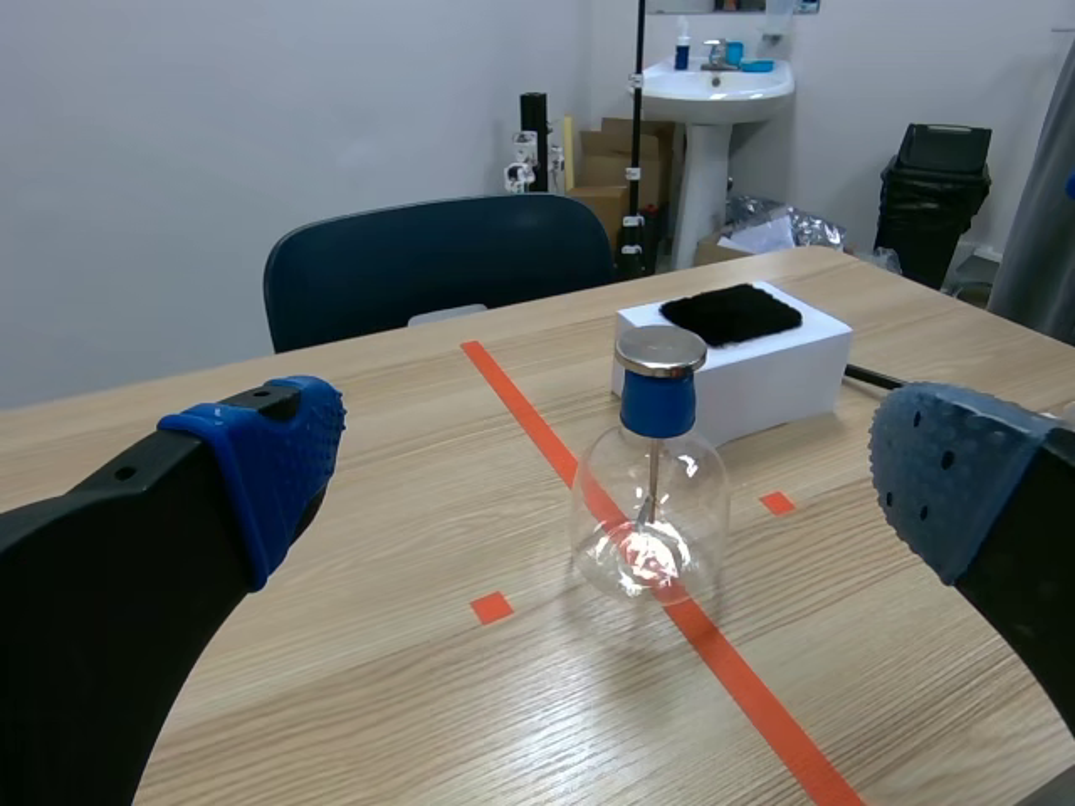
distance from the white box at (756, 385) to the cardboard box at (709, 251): 2.027 meters
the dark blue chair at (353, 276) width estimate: 0.134 meters
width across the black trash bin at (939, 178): 0.331 meters
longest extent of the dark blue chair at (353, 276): 0.427 meters
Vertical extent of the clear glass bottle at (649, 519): 0.155 meters
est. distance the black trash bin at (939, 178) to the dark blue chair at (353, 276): 2.195 meters
